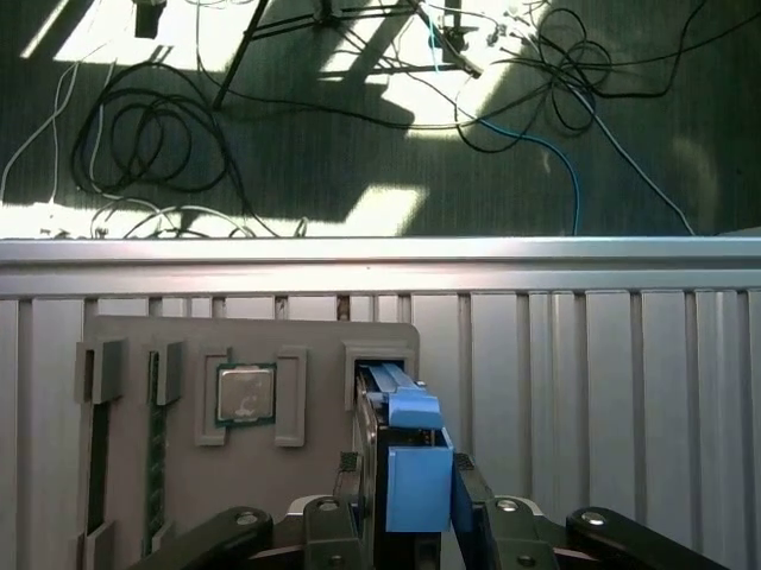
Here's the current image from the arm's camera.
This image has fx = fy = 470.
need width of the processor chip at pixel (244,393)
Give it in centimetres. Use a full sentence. The processor chip at pixel (244,393) is roughly 3.4cm across.
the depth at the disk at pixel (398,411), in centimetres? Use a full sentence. From the lens, the disk at pixel (398,411) is about 15.7cm away.
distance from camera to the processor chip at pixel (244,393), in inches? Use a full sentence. The processor chip at pixel (244,393) has a depth from the camera of 11.2in.
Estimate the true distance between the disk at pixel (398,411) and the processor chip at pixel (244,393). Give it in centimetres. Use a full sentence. In the real scene, the disk at pixel (398,411) and the processor chip at pixel (244,393) are separated by 15.7cm, point to point.
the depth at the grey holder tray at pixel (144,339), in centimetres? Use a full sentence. The grey holder tray at pixel (144,339) lies at roughly 28.9cm from the camera.
